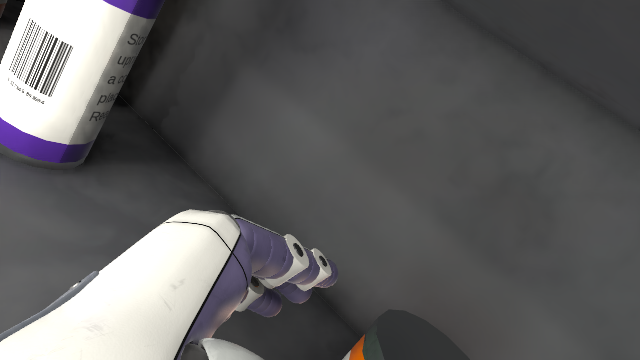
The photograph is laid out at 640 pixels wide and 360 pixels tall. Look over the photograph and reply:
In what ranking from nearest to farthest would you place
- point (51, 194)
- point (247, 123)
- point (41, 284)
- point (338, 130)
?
point (41, 284)
point (51, 194)
point (338, 130)
point (247, 123)

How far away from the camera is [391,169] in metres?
0.323

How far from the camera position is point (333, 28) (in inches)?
13.20

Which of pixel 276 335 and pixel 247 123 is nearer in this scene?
pixel 276 335

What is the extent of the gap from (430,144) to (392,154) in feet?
0.092

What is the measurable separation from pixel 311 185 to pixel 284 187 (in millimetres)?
25

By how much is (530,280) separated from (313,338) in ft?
0.484

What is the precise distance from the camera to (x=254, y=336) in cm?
27.0

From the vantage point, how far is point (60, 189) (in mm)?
275

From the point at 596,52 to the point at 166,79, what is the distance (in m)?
0.343

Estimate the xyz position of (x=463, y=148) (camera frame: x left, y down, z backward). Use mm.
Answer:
(-97, -21, -301)

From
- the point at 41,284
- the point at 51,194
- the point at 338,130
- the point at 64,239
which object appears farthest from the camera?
the point at 338,130

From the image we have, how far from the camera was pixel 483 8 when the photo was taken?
0.772 feet

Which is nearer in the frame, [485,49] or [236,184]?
[485,49]

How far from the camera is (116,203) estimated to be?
0.969 ft

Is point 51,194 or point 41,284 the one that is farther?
point 51,194

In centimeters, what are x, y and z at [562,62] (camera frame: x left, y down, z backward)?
(-12.4, -6.0, -22.8)

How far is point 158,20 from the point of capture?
1.336 ft

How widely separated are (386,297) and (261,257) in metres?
0.197

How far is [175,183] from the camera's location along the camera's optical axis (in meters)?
0.360

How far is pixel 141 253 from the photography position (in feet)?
0.359

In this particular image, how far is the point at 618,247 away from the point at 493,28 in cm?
15.1

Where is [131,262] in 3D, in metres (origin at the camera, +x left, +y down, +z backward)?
(0.044, 0.019, -0.105)
